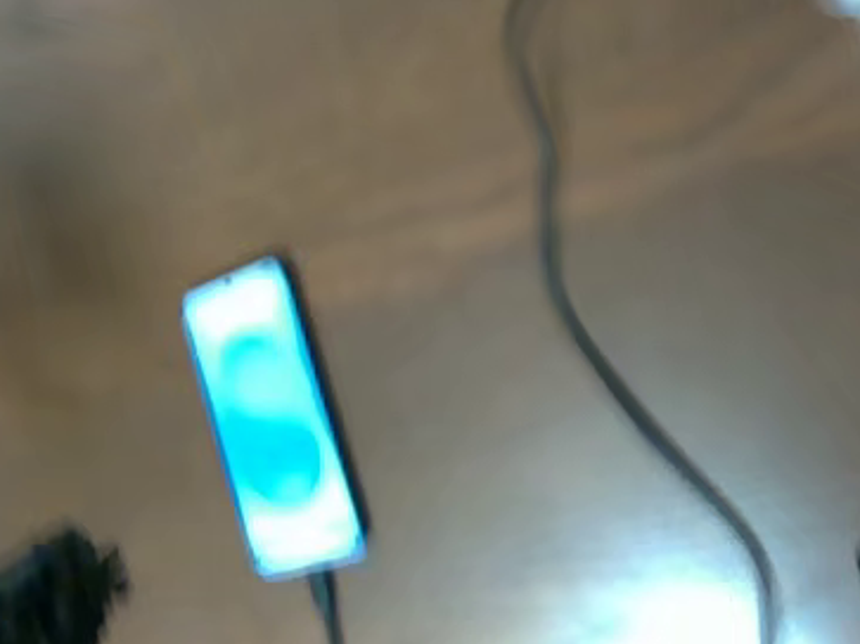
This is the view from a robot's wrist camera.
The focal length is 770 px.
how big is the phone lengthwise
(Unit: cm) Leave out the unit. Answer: 16.7
